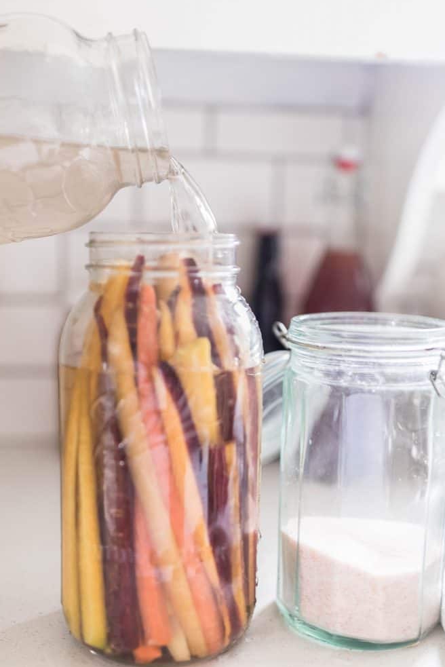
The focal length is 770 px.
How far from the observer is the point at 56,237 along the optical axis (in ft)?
3.08

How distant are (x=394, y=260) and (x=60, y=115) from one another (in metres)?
0.53

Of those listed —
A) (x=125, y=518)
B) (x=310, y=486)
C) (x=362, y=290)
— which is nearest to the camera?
(x=125, y=518)

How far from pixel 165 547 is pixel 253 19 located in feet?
1.20

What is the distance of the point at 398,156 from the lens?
37.2 inches

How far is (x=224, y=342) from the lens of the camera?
0.43 m

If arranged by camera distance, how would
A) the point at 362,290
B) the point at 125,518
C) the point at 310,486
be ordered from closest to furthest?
the point at 125,518
the point at 310,486
the point at 362,290

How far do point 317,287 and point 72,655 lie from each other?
59 cm

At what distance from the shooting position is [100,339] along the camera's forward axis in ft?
1.38

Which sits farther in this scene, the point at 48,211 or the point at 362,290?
the point at 362,290

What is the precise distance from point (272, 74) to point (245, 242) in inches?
8.2

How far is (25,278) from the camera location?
3.09ft

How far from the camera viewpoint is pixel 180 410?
0.42 m

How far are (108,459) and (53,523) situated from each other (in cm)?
29

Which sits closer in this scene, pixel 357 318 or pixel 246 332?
pixel 246 332

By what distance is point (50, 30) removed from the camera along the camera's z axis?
19.5 inches

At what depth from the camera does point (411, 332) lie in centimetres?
47

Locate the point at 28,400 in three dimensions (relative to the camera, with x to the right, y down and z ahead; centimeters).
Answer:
(-24, 8, 96)

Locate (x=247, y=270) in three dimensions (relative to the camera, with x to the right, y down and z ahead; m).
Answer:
(0.03, -0.08, 0.98)

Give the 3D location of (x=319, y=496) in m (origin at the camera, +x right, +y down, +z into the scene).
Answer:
(0.06, 0.11, 0.50)

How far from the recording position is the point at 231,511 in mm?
445

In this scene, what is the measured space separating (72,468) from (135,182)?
180 mm
